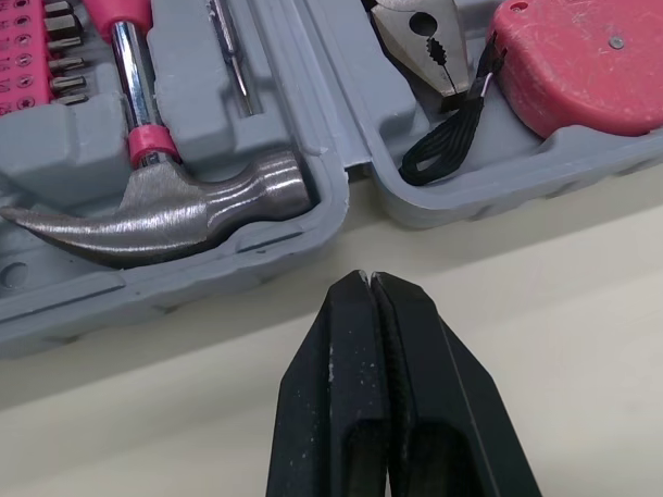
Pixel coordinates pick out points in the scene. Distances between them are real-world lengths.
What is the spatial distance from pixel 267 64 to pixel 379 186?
0.051m

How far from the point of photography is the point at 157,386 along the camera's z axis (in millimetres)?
105

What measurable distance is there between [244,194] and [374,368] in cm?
6.3

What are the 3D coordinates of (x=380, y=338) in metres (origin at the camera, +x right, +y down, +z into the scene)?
(0.008, 0.015, 0.070)

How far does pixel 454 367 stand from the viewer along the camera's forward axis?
65 mm

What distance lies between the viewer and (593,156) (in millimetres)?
110

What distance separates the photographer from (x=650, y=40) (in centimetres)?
12.2

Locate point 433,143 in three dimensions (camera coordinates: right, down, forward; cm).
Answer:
(2.9, -3.0, 11.9)

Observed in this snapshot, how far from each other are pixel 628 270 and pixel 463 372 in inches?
3.27

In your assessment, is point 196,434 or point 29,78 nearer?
point 196,434

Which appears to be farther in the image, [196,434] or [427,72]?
[427,72]

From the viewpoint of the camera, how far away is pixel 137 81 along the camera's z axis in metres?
0.124

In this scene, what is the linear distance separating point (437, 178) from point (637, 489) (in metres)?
0.090

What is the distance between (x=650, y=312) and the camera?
11.3 cm

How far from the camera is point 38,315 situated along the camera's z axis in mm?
98

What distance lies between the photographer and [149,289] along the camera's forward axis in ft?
0.326

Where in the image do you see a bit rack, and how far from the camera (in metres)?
[32, 49], 0.126 metres
